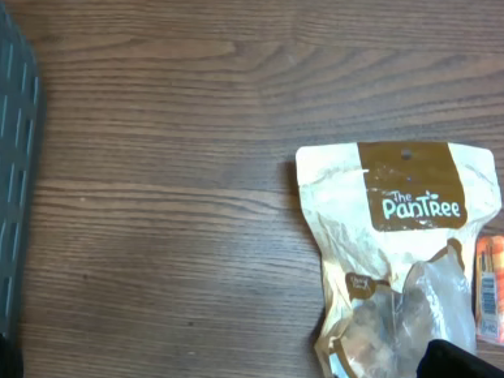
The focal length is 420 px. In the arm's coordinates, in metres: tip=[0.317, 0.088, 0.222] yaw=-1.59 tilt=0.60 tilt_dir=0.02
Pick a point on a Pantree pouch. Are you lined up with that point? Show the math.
Pantree pouch: pixel (400, 198)
Spot straight below the gripper: (222, 296)
Offset right in the image ≈ 0.119 m
Offset up in the image ≈ 0.068 m
Image right, in the arm's axes = (cos(yaw), sin(yaw)) = (cos(-1.59), sin(-1.59)) = (-0.019, -1.000)
Image up, in the arm's axes = (-sin(yaw), cos(yaw)) = (1.000, -0.019)
Move = offset right × image right + offset up × image up = 0.119 × (-0.019, -1.000) + 0.068 × (1.000, -0.019) = (0.066, -0.120) m
New position = tip + move = (0.317, 0.088) + (0.066, -0.120) = (0.383, -0.032) m
Length of the move = √(0.066² + (-0.120)²) = 0.137 m
Lined up (within 0.02 m)? 0.137 ≥ 0.02, so no
